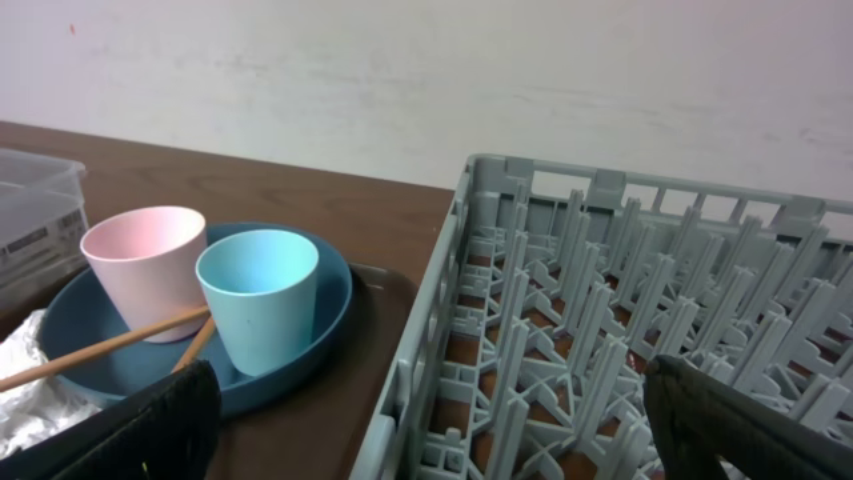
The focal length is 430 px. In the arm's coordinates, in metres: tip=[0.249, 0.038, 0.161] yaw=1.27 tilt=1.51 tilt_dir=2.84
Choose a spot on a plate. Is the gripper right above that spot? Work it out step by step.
Plate: at (81, 322)
Going straight down, the gripper lands: below the image
Offset right in the image: about -0.233 m
Offset up in the image: about 0.168 m
Image right, in the arm's axes = (cos(yaw), sin(yaw)) = (cos(1.27), sin(1.27)) = (0.296, 0.955)
Image up, in the arm's axes = (-sin(yaw), cos(yaw)) = (-0.955, 0.296)
Move = offset right * image right + offset up * image up = -0.233 * (0.296, 0.955) + 0.168 * (-0.955, 0.296) = (-0.229, -0.173) m
Target = tip + move = (0.249, 0.038) + (-0.229, -0.173) = (0.020, -0.135) m
Length of the move = sqrt((-0.229)^2 + (-0.173)^2) = 0.287 m
Lined up (within 0.02 m)? 0.287 >= 0.02, so no
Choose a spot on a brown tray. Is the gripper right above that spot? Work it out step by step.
Brown tray: at (295, 440)
Going straight down, the gripper lands: below the image
Offset right in the image: about -0.073 m
Offset up in the image: about 0.109 m
Image right, in the arm's axes = (cos(yaw), sin(yaw)) = (cos(1.27), sin(1.27)) = (0.296, 0.955)
Image up, in the arm's axes = (-sin(yaw), cos(yaw)) = (-0.955, 0.296)
Move = offset right * image right + offset up * image up = -0.073 * (0.296, 0.955) + 0.109 * (-0.955, 0.296) = (-0.126, -0.037) m
Target = tip + move = (0.249, 0.038) + (-0.126, -0.037) = (0.123, 0.001) m
Length of the move = sqrt((-0.126)^2 + (-0.037)^2) = 0.131 m
Lined up (within 0.02 m)? 0.131 >= 0.02, so no
